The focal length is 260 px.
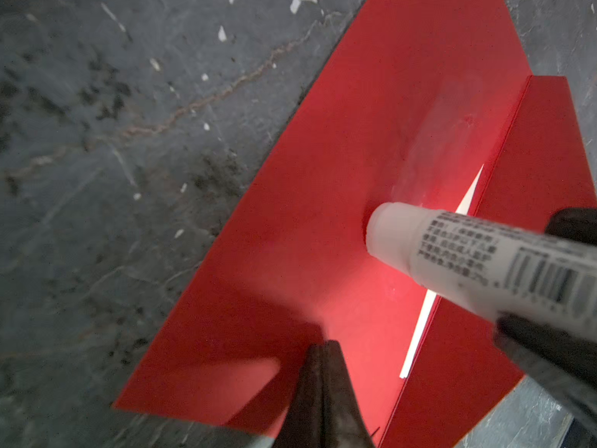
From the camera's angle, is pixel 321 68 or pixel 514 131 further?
pixel 514 131

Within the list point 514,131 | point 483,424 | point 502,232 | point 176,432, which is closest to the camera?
point 502,232

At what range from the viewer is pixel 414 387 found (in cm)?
11.9

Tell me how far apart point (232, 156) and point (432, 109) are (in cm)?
9.1

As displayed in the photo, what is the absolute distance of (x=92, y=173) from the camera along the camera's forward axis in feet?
0.220

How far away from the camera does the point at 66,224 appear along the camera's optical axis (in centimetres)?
6.6

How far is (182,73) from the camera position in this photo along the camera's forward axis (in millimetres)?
72

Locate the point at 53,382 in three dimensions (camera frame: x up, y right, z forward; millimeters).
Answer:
(-35, -58, 69)

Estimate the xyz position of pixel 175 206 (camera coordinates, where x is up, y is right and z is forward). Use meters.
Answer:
(0.005, -0.034, 0.075)

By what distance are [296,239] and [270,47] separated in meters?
0.058

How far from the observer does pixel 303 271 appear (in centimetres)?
9.3

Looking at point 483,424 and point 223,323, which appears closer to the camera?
point 223,323

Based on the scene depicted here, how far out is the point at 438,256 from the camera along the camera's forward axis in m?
0.071

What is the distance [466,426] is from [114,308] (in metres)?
0.134

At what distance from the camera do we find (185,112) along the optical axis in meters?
0.073

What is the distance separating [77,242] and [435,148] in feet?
0.432

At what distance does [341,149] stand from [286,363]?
75 millimetres

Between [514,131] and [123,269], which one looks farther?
[514,131]

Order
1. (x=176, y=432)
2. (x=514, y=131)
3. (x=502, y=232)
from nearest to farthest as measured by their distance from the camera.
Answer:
1. (x=502, y=232)
2. (x=176, y=432)
3. (x=514, y=131)

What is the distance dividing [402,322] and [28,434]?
121mm

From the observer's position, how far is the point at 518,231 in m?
0.060

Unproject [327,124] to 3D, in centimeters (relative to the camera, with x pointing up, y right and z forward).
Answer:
(3.4, 1.1, 9.0)

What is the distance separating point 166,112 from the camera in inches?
2.81
